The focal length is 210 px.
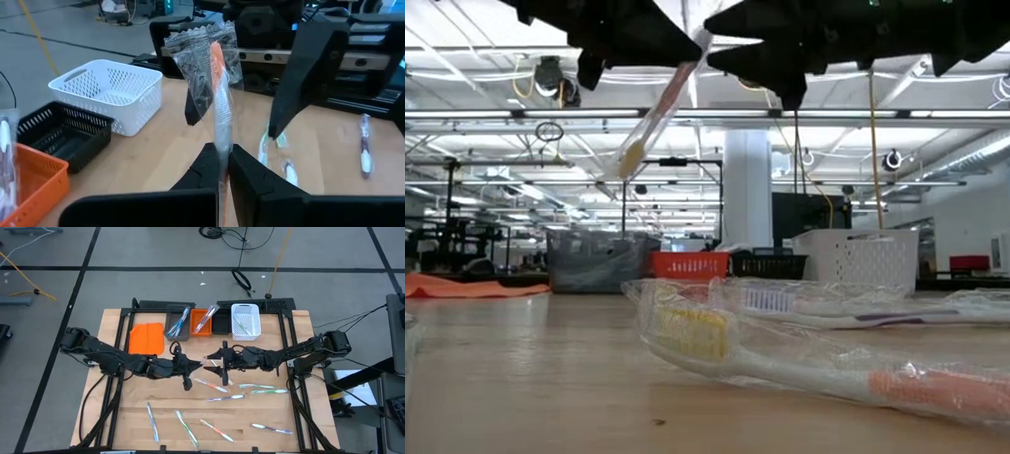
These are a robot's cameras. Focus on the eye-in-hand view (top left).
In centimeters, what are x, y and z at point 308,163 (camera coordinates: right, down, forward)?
(19.5, 9.1, 37.8)

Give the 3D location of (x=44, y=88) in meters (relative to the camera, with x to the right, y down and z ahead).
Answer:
(-1.643, -0.277, 2.079)

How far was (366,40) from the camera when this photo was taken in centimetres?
13.9

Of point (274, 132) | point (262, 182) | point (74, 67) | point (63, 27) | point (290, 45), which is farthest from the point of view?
point (63, 27)

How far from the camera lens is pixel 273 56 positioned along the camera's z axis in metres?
0.160

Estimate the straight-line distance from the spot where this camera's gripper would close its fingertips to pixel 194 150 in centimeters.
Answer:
29.0

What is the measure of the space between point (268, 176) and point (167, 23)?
0.151 metres

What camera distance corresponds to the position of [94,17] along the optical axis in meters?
4.322

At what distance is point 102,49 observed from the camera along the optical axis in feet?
9.703

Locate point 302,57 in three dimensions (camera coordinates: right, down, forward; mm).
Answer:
(59, -35, 123)

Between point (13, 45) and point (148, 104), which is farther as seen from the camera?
point (13, 45)

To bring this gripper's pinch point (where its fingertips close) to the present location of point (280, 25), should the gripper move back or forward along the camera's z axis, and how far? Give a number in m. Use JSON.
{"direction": "forward", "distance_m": 0.044}

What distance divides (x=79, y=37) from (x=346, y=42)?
4041 millimetres

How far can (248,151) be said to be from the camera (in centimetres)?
39.7

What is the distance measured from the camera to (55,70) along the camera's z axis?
236.9cm

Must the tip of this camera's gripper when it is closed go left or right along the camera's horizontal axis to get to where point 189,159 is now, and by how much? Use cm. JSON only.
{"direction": "left", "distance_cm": 3.8}

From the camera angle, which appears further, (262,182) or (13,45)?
(13,45)

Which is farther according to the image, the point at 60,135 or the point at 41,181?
the point at 60,135

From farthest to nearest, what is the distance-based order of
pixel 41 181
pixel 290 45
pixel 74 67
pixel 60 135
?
pixel 74 67 > pixel 60 135 > pixel 41 181 > pixel 290 45

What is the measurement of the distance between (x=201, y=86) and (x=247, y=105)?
408 mm

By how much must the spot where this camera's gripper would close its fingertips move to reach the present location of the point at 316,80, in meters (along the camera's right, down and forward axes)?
(0.068, -0.043, 0.032)

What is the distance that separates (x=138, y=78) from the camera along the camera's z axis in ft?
1.606

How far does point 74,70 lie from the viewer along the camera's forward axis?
443mm

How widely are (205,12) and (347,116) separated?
886 millimetres

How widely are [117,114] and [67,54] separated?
310.5cm

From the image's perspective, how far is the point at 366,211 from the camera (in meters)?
0.035

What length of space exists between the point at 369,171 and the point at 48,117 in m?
0.614
